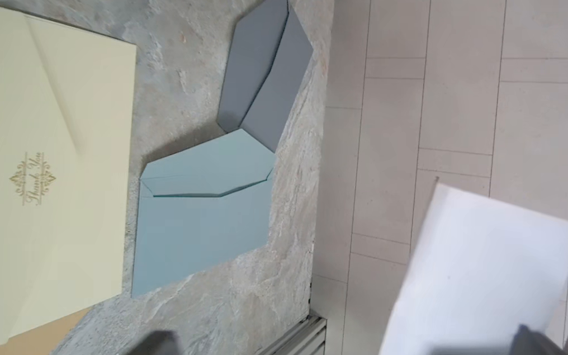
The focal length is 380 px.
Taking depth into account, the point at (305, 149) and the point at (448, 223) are 49.8 centimeters apart.
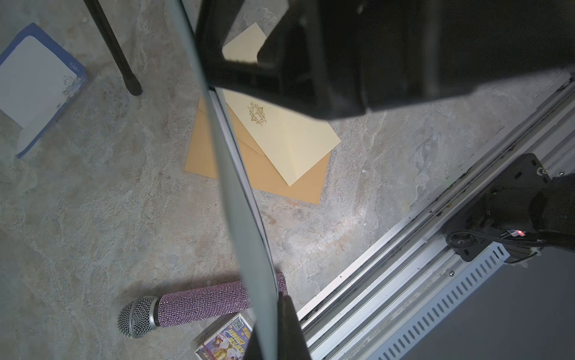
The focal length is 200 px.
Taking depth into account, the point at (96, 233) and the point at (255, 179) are 24.4 centimeters apart.
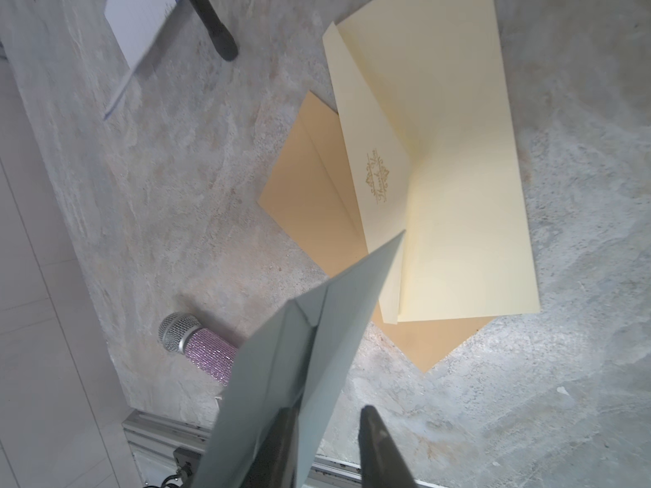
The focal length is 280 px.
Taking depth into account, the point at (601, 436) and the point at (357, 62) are 30.2 centimeters apart.
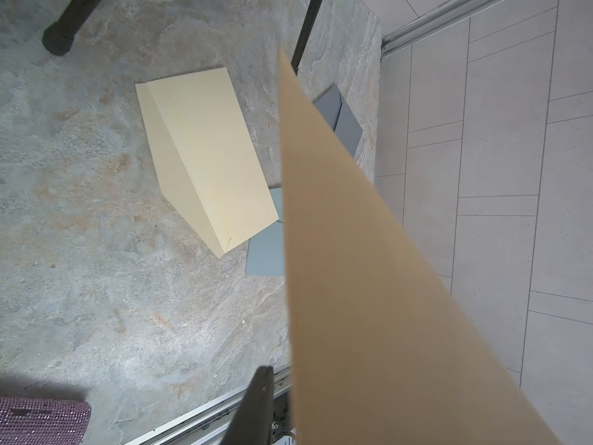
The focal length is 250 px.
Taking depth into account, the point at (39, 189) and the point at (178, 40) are 22.0 centimeters apart.
